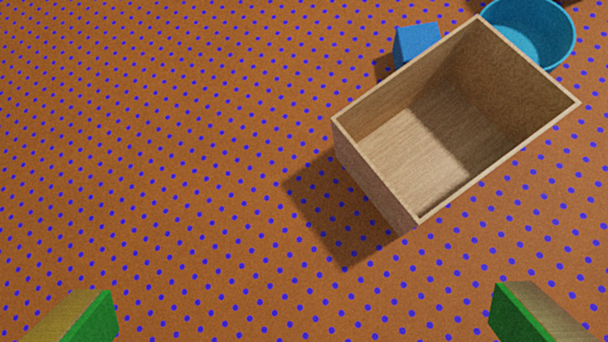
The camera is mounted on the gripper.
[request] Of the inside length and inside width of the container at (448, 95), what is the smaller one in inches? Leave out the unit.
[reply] 3.2
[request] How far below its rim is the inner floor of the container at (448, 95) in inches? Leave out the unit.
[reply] 3.0
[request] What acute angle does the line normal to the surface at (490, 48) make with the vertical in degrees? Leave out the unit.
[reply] 90
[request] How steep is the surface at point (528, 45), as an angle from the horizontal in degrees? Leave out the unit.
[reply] 0
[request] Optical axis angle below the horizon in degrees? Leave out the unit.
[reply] 72
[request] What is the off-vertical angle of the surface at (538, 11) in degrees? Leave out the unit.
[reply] 2
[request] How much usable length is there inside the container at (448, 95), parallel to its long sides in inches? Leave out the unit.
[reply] 4.6
